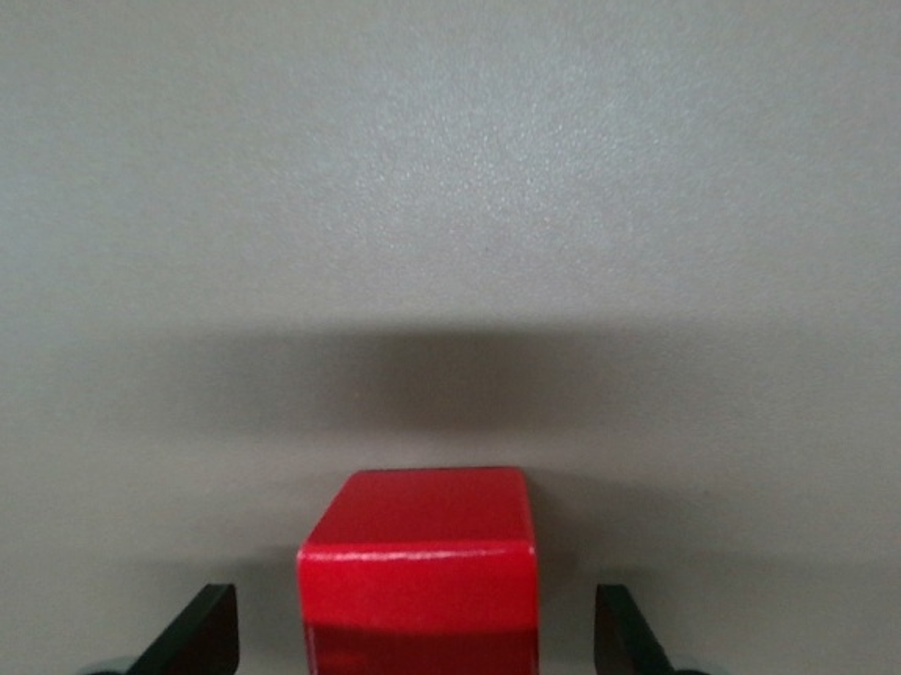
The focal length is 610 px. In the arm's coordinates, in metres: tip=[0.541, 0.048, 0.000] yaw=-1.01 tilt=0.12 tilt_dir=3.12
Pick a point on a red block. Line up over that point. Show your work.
Red block: pixel (417, 580)
Spot straight below the gripper: (418, 598)
Offset right in the picture: about 0.007 m
Offset up in the picture: about 0.031 m
Picture right, in the arm's axes = (cos(yaw), sin(yaw)) = (cos(-1.01), sin(-1.01)) = (0.532, -0.847)
Picture up, in the arm's axes = (-sin(yaw), cos(yaw)) = (0.847, 0.532)
Move = offset right * picture right + offset up * picture up = 0.007 * (0.532, -0.847) + 0.031 * (0.847, 0.532) = (0.030, 0.011) m
New position = tip + move = (0.541, 0.048) + (0.030, 0.011) = (0.571, 0.059) m
Length of the move = sqrt(0.030^2 + 0.011^2) = 0.032 m
Lined up before the move (within 0.02 m)? 0.032 >= 0.02, so no
